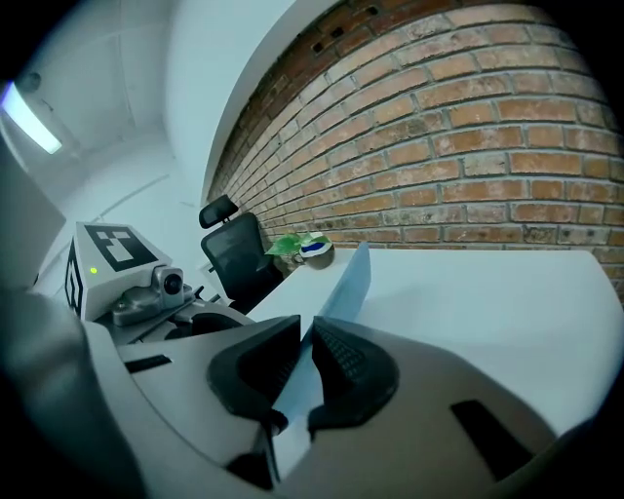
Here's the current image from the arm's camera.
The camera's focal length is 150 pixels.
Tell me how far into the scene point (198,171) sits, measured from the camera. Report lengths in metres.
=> Around 1.08 metres.
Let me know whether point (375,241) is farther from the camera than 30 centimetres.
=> Yep.
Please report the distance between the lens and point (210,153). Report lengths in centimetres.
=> Roughly 74 centimetres from the viewpoint.
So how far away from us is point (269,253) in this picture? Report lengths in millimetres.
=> Estimated at 387 millimetres.
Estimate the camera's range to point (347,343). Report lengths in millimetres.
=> Maybe 71 millimetres.
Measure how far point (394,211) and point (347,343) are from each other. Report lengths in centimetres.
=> About 45 centimetres, straight-line.
